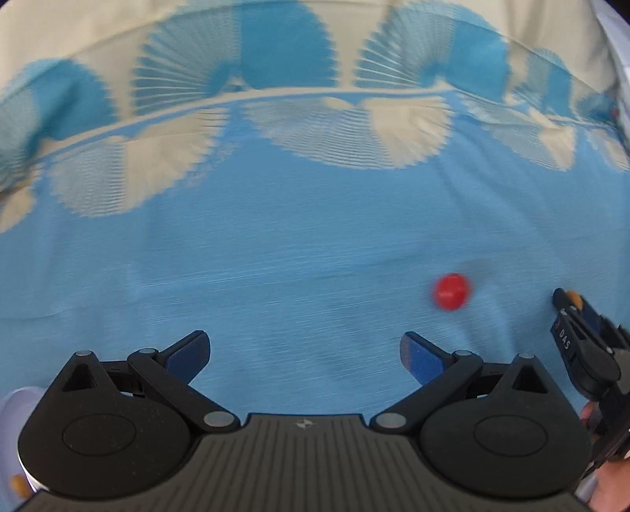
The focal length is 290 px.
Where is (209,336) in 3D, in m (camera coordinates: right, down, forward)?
(-0.076, 0.056, 0.212)

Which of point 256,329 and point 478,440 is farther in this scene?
point 256,329

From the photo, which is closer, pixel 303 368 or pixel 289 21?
pixel 303 368

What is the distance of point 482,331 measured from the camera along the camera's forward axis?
20.9cm

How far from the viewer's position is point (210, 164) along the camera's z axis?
11.42 inches

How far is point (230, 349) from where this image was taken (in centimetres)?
20.8

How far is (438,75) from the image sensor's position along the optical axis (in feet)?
1.099

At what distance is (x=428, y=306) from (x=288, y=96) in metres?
0.301

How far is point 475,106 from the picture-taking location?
1.077 feet

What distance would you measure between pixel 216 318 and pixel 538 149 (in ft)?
1.563

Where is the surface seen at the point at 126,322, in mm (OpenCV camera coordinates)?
(-157, 51, 215)

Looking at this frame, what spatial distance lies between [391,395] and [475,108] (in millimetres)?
392

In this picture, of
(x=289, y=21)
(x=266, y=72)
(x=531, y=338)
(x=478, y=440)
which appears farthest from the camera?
(x=266, y=72)

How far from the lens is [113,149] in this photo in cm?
29.2

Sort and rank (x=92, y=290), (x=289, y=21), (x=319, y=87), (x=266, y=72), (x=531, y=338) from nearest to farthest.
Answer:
(x=531, y=338), (x=92, y=290), (x=289, y=21), (x=266, y=72), (x=319, y=87)

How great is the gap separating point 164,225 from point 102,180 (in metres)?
0.125

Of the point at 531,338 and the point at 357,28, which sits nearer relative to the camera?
the point at 531,338

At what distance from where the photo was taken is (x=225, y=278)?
23.3 centimetres

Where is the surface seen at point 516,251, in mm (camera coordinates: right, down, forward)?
(209, -12, 239)

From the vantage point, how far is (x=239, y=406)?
189 mm

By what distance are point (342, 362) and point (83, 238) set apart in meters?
0.290

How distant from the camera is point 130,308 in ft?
0.722

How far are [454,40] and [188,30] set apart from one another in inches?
14.10
